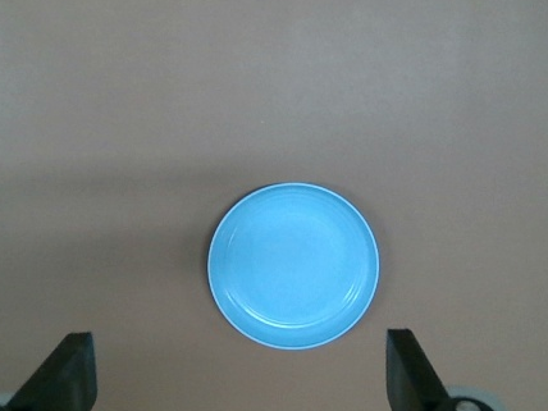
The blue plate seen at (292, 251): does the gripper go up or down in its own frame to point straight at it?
down
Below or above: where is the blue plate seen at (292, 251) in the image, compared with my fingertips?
above
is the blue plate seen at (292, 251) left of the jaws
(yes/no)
no
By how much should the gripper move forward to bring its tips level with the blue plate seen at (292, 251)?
40.8cm
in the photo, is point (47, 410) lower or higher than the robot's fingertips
lower
